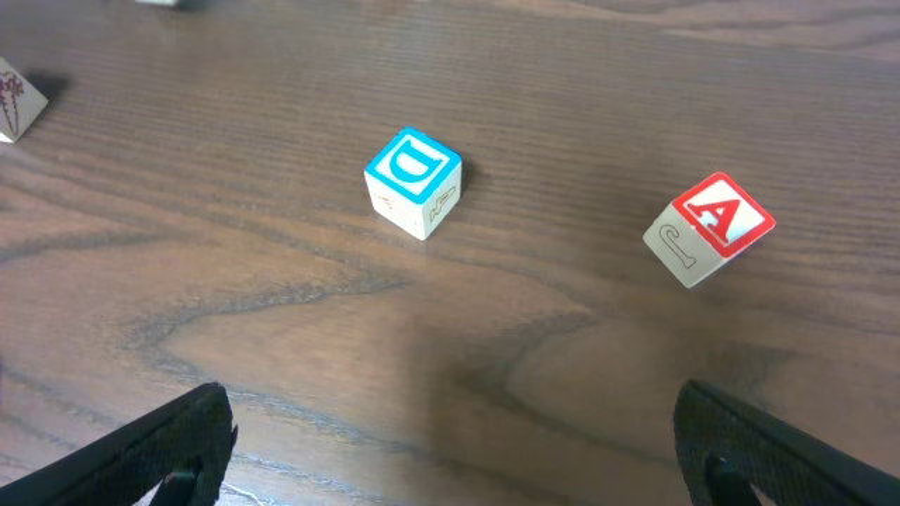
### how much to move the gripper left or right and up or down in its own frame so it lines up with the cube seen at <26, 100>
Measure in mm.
Move the gripper 211 mm to the left and 46 mm up.

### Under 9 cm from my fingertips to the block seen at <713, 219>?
Nope.

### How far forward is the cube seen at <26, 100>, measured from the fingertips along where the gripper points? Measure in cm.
About 16 cm along the axis.

